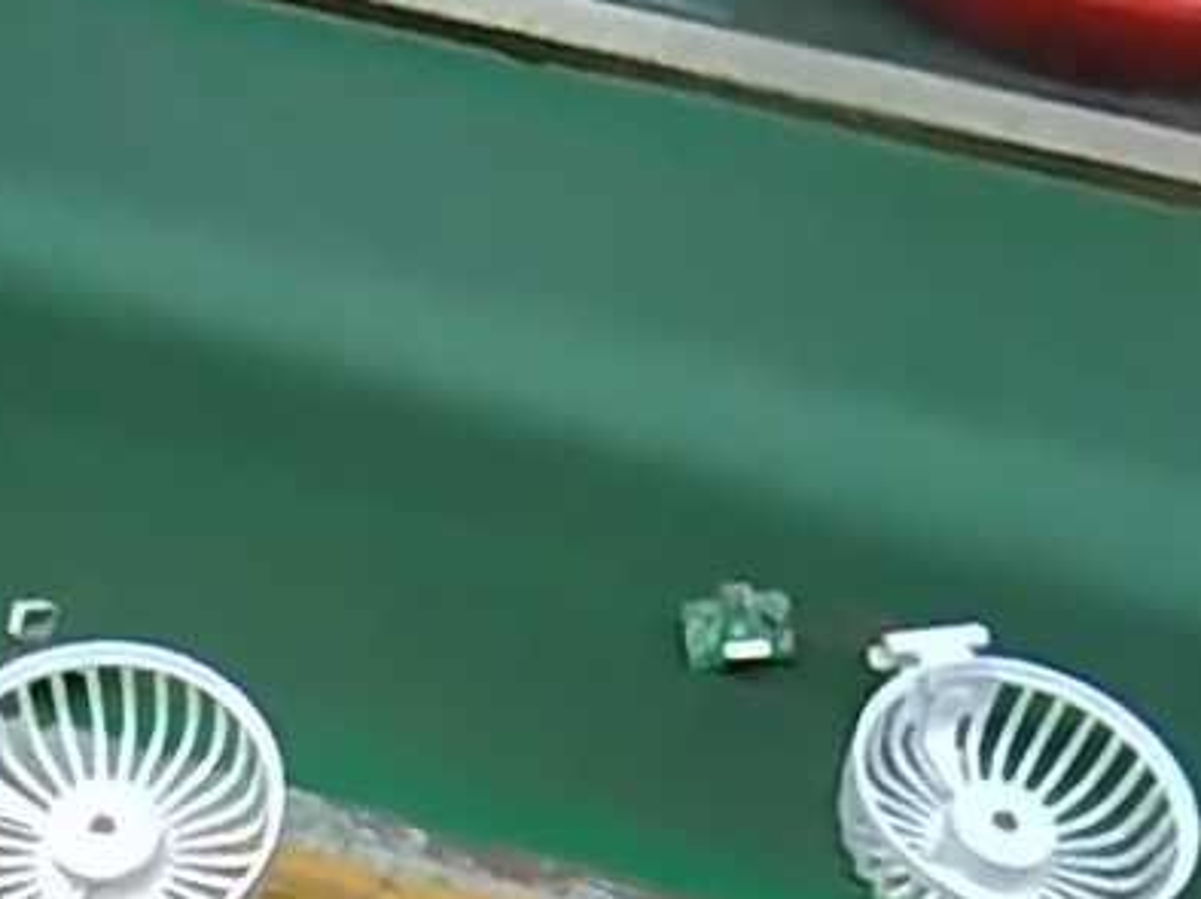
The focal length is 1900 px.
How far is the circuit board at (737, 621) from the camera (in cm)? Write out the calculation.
Opposite edges: (679, 626), (794, 626)
Actual span ≈ 3.4 cm
Apparent span = 794 − 679 = 115 px
Distance from the camera = focal length × actual span / apparent span = 1900 × 3.4 / 115 = 56.2 cm
